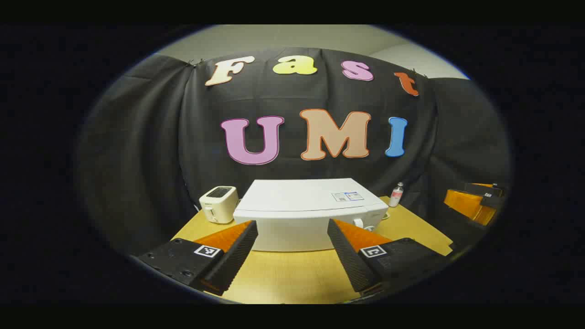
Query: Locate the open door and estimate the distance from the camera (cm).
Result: I can't tell, because I don't see any open door.
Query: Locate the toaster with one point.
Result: column 219, row 203
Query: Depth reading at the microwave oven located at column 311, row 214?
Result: ~32.1 cm
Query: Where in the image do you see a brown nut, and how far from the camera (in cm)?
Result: This image doesn't seem to have a brown nut in it.
